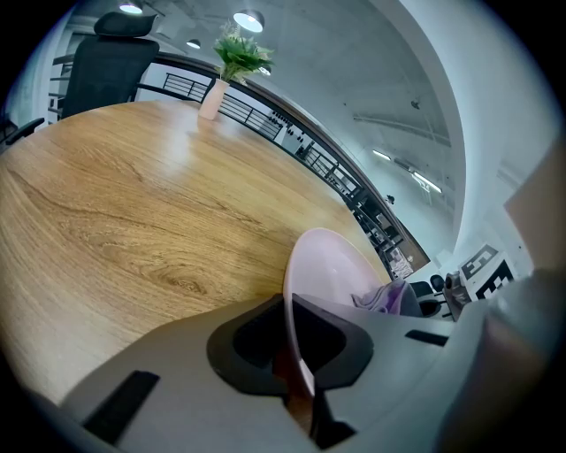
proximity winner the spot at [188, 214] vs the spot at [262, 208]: The spot at [188, 214]
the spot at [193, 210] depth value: 12.0 cm
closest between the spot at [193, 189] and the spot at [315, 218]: The spot at [193, 189]
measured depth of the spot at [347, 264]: 20.6 cm
